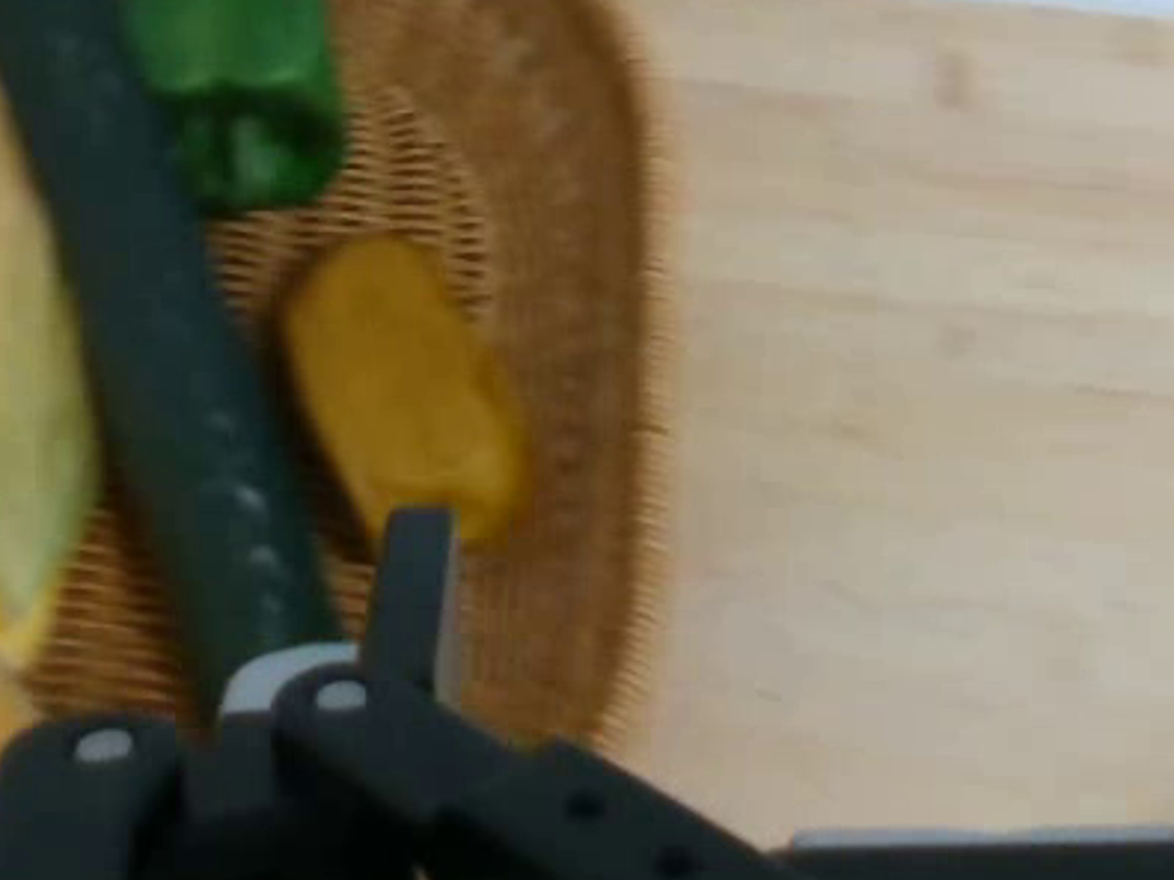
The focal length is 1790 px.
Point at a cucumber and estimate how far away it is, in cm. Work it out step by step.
Pixel: (194, 438)
Endpoints: (42, 194), (171, 149)
Size in pixels = √((171 - 42)² + (194 - 149)²) = 137 px
True size ≈ 3.5 cm
Distance = focal length × true size / size in pixels = 1790 × 3.5 / 137 = 45.7 cm
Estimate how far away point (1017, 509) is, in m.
0.527
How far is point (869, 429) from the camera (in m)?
0.534
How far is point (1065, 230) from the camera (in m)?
0.572
